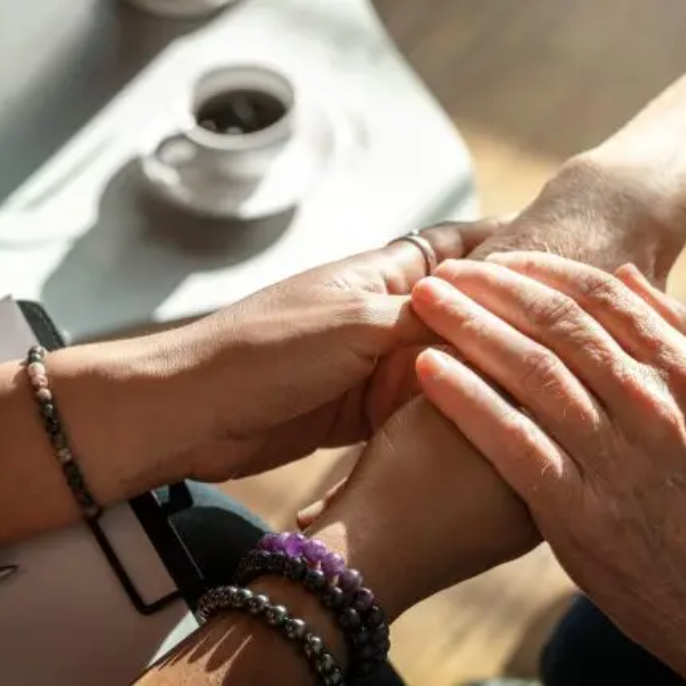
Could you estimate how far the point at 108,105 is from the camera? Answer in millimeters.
970
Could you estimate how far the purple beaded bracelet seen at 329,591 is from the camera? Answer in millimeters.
645
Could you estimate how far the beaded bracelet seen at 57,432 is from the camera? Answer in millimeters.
699
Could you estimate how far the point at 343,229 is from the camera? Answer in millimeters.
930
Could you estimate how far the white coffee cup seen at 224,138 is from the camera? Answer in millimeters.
890
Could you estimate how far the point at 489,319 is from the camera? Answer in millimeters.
693
